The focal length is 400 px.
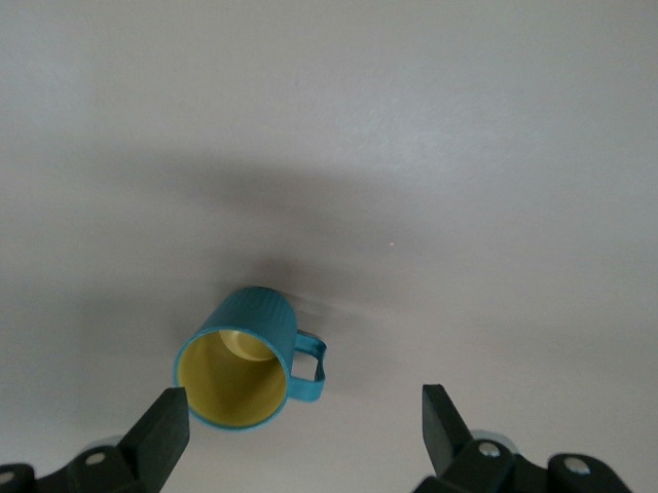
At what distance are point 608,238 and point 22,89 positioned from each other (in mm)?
524

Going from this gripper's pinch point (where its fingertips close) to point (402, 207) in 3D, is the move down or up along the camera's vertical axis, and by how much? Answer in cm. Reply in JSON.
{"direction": "up", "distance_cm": 9.5}

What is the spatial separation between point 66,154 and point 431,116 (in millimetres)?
318

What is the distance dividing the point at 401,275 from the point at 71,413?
363mm

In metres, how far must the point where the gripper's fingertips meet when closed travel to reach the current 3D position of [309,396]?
0.158

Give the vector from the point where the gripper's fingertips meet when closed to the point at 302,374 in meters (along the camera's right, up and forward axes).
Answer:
(-0.017, -0.063, 0.222)

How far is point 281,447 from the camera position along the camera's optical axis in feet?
1.328

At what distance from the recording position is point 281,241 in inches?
14.09

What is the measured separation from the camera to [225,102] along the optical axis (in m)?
0.333

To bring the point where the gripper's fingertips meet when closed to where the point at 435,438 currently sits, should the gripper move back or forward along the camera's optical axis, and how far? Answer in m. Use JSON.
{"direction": "back", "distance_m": 0.035}

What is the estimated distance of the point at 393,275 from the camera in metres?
0.362

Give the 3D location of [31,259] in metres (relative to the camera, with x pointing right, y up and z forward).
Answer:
(-0.281, -0.011, 0.369)

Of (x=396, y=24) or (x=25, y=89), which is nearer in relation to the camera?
(x=396, y=24)

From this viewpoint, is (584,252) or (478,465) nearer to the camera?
(478,465)

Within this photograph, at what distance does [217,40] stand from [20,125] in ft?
0.623

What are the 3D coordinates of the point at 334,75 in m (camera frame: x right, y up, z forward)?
(0.002, 0.142, 0.326)

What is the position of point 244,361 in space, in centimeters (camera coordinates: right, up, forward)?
(-8.2, -10.6, 37.3)

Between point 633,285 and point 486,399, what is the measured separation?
16.9 cm

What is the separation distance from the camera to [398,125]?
0.333 meters

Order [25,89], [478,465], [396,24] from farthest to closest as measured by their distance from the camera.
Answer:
[25,89], [396,24], [478,465]

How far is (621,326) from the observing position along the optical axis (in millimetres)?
365

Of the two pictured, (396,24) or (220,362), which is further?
(220,362)

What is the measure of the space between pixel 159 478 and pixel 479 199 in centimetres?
30.8

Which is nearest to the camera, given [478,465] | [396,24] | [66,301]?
[478,465]

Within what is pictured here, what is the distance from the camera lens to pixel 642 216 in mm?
342

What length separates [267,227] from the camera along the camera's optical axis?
355 mm

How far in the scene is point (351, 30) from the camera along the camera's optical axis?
12.53 inches
